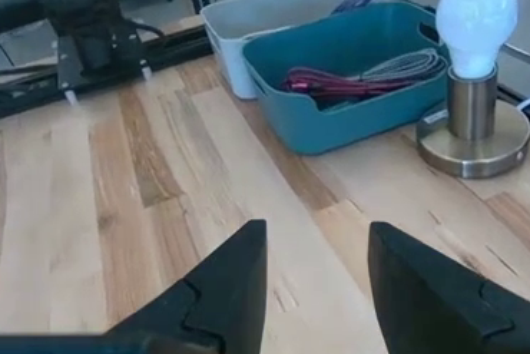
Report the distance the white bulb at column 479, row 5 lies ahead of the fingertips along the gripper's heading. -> approximately 26.1 cm
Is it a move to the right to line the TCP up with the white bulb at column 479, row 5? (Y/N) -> Y
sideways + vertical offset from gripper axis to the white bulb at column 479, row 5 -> right: 13.7 cm; up: 4.2 cm
